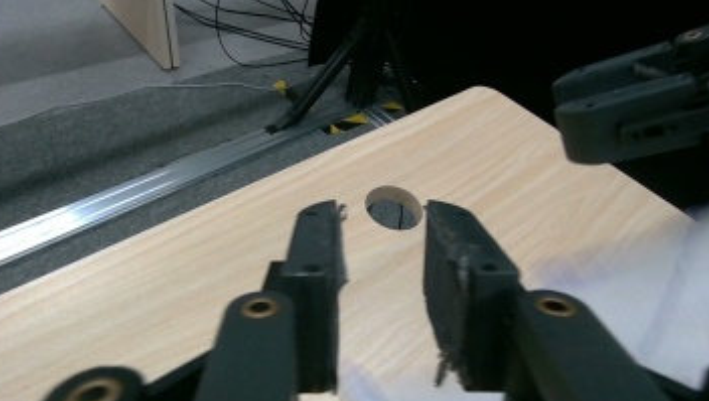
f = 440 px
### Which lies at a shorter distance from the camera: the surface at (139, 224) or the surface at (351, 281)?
Should be the surface at (351, 281).

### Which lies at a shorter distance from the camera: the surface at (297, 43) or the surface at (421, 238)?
Should be the surface at (421, 238).

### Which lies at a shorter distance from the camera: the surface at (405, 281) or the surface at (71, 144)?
Should be the surface at (405, 281).

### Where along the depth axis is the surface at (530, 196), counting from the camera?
It's roughly 411 mm from the lens.

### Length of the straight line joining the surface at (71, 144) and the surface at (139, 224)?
Roughly 351 mm.

